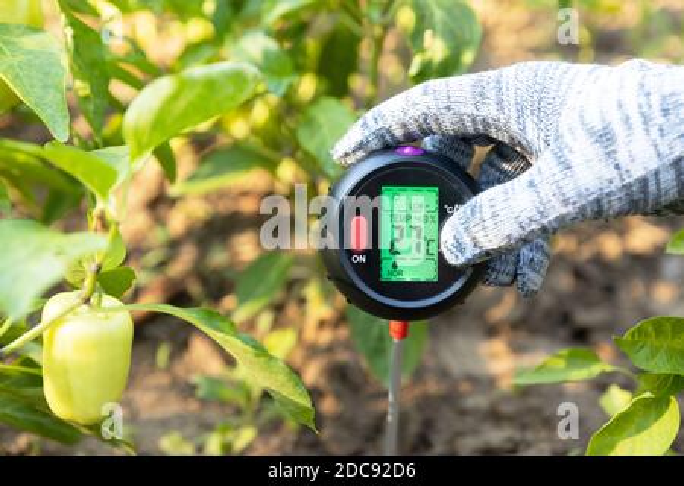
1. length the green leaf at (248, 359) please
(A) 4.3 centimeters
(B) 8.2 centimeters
B
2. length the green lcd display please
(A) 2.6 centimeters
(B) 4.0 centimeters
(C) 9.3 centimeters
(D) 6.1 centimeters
B
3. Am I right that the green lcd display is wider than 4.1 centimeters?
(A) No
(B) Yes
A
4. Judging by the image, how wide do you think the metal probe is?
0.5 centimeters.
